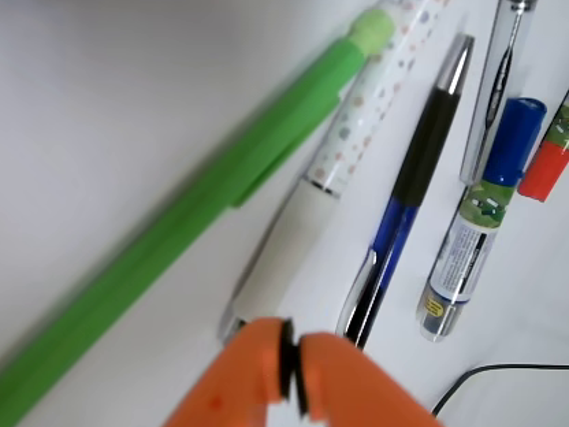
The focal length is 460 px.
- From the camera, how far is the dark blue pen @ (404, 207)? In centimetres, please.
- Roughly 15.6 centimetres from the viewpoint.
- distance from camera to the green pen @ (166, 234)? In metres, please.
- It's about 0.091 metres away.
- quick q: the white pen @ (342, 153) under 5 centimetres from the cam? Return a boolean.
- False
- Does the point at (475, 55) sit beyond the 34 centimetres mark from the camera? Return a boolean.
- False
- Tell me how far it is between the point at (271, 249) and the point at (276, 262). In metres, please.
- About 0.003 metres apart.
